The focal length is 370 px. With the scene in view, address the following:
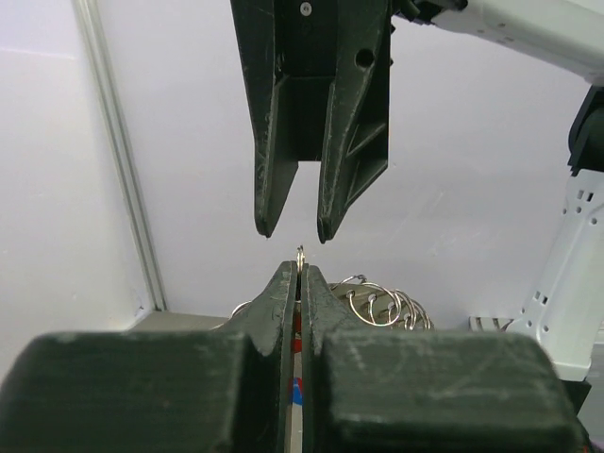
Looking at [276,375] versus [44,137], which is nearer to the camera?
[276,375]

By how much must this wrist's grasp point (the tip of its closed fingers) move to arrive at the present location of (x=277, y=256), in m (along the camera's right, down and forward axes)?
(-0.050, 0.044, 0.654)

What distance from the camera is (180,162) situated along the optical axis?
0.804 m

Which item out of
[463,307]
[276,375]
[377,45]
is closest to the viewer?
[276,375]

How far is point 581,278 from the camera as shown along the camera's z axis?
1.080 ft

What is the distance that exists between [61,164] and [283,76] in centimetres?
70.7

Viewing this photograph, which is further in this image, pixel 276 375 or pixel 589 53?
pixel 589 53

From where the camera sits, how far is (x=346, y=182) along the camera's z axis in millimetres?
175

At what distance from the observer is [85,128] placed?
0.763 metres

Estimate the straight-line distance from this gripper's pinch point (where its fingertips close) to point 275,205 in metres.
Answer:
0.036

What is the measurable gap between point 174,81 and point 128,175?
239mm

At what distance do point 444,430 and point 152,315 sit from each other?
93.9 cm

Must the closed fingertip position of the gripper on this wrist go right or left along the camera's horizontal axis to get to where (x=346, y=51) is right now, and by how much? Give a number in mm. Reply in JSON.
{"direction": "right", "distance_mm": 22}

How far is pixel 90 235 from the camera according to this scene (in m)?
0.769

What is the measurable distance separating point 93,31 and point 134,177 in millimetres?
305

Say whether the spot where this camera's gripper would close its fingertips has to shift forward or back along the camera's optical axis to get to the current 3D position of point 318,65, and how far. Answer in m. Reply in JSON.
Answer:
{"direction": "forward", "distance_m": 0.041}

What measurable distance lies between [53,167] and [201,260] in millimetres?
349

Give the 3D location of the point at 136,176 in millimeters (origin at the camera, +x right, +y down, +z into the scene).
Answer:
(-382, -118, 848)

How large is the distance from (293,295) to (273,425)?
0.051 metres

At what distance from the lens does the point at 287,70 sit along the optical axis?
0.192 meters

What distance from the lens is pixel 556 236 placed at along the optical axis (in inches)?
13.99

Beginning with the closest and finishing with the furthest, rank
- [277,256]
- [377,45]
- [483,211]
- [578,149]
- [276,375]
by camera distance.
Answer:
[276,375] → [377,45] → [578,149] → [483,211] → [277,256]

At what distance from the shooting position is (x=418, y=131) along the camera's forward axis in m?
0.645

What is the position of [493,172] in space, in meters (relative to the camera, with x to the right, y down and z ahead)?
(0.328, -0.096, 0.632)

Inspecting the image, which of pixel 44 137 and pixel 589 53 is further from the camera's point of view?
pixel 44 137

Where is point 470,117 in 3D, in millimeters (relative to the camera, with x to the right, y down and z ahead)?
(281, -185, 615)

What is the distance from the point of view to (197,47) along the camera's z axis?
71.3cm
